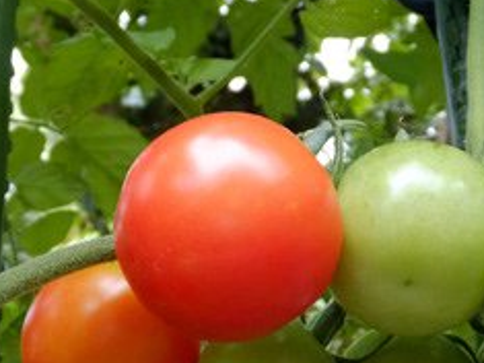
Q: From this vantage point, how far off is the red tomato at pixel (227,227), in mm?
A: Estimated at 245 millimeters.
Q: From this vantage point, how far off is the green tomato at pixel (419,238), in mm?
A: Estimated at 249 millimeters.
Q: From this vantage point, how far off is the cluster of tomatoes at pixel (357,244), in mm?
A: Estimated at 256 millimeters.
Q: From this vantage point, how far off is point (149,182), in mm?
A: Estimated at 249 millimeters.
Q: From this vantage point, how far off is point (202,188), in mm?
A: Estimated at 245 millimeters.
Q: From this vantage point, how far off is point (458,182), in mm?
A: Estimated at 252 millimeters.
